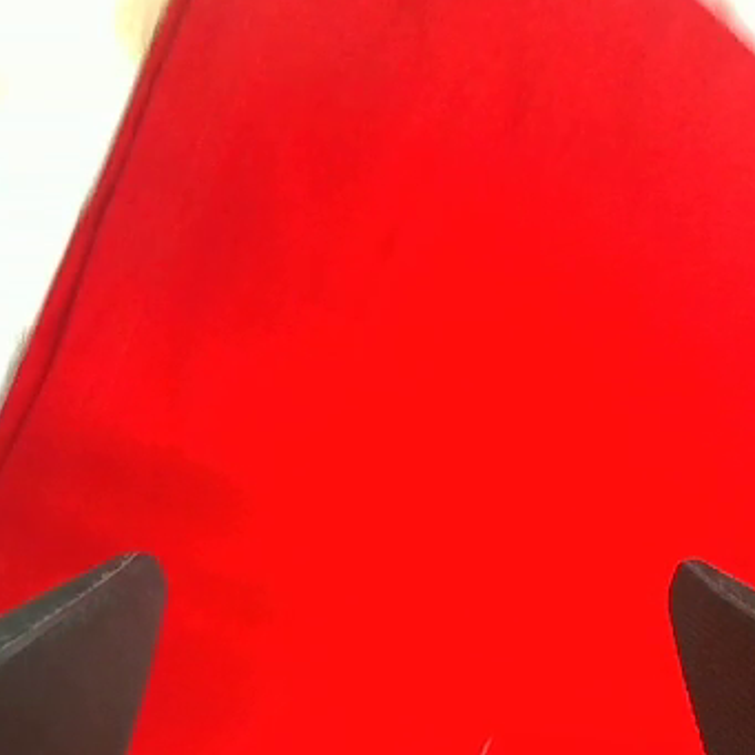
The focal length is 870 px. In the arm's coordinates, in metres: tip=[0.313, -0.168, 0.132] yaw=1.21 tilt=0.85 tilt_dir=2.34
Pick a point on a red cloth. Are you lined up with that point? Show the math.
Red cloth: at (481, 302)
Spot straight below the gripper: (241, 489)
Error right in the image: about 0.075 m
Error up in the image: about 0.055 m
Image right, in the arm's axes = (cos(yaw), sin(yaw)) = (cos(1.21), sin(1.21)) = (0.353, 0.936)
Image up, in the arm's axes = (-sin(yaw), cos(yaw)) = (-0.936, 0.353)
Move = error right * image right + error up * image up = 0.075 * (0.353, 0.936) + 0.055 * (-0.936, 0.353) = (-0.025, 0.090) m
Target = tip + move = (0.313, -0.168) + (-0.025, 0.090) = (0.288, -0.078) m
Distance to move = sqrt((-0.025)^2 + 0.090^2) = 0.093 m
Lined up (within 0.02 m)? 0.093 >= 0.02, so no
